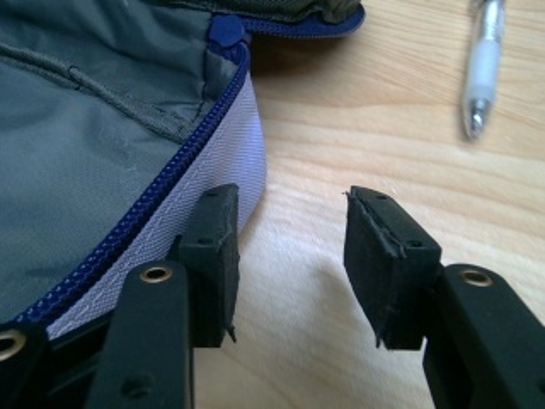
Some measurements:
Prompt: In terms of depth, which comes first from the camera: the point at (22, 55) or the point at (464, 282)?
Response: the point at (464, 282)

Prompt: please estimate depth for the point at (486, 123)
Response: 151 mm

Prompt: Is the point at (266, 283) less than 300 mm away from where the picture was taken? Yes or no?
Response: yes

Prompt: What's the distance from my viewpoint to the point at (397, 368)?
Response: 106 mm

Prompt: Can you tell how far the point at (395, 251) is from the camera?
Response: 72 mm

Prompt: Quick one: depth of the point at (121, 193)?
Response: 129 mm

